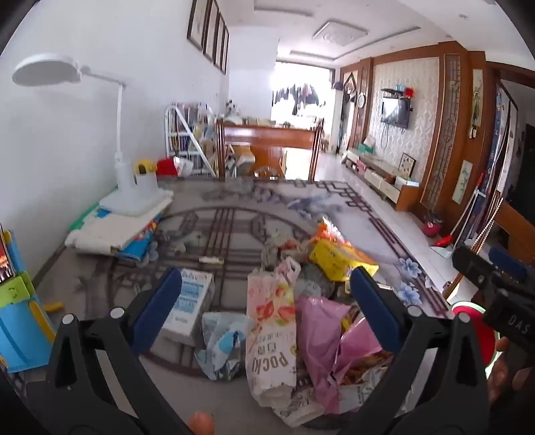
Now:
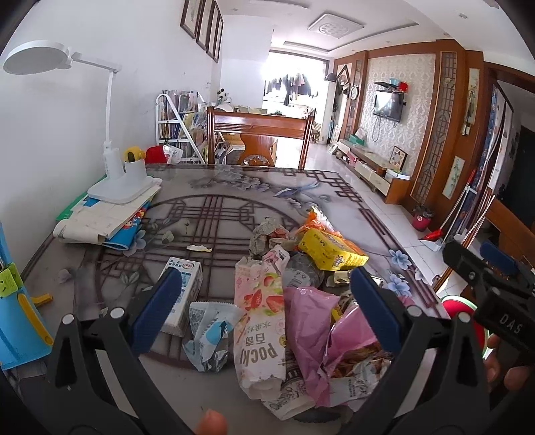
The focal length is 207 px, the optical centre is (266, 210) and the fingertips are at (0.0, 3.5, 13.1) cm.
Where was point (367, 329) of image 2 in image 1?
[372, 335]
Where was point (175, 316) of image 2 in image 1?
[187, 326]
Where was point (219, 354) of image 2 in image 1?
[231, 363]
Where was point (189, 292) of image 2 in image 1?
[201, 303]
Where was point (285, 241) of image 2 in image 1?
[296, 252]
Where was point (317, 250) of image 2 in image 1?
[328, 260]
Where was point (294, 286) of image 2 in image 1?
[305, 297]
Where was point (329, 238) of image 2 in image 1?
[340, 248]
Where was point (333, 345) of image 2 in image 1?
[343, 353]
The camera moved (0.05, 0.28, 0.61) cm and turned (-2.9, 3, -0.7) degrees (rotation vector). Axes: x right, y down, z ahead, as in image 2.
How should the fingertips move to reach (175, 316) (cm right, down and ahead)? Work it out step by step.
Match in image 1: (187, 326)
Lens distortion: too large to triangulate
Depth by eye ≈ 20.6 cm
Right of the camera ≈ -10.9 cm
Down from the camera ≈ 12.7 cm
Offset = (right, down, depth) - fingertips = (-10.9, 12.7, 20.6) - (0.0, 3.5, 13.1) = (-10.9, 9.2, 7.5) cm
Between the fingers? no
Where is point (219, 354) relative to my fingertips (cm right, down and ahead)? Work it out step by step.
Match in image 1: (231, 363)
Lens distortion: too large to triangulate
Depth by eye ≈ 18.2 cm
Right of the camera ≈ -5.1 cm
Down from the camera ≈ 15.9 cm
Offset = (right, down, depth) - fingertips = (-5.1, 15.9, 18.2) - (0.0, 3.5, 13.1) = (-5.1, 12.4, 5.1) cm
Between the fingers? no
